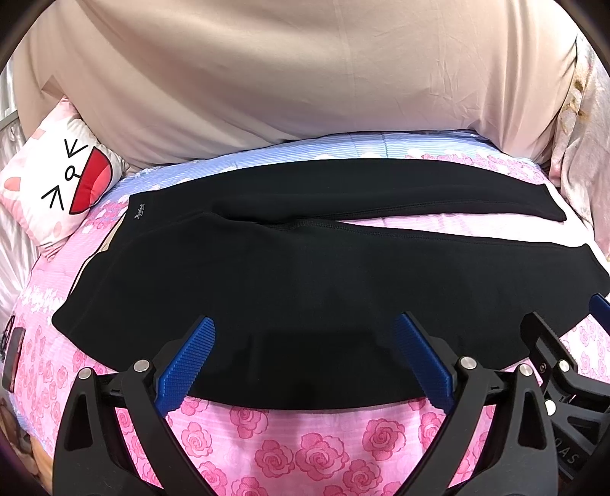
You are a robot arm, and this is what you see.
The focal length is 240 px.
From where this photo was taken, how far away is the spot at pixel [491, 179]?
about 31.2 centimetres

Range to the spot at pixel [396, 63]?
about 27.0 centimetres

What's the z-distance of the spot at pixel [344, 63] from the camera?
about 27.7 centimetres

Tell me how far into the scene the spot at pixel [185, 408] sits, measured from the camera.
about 14.2 centimetres

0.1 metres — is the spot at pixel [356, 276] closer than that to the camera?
no

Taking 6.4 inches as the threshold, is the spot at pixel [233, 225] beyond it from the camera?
yes

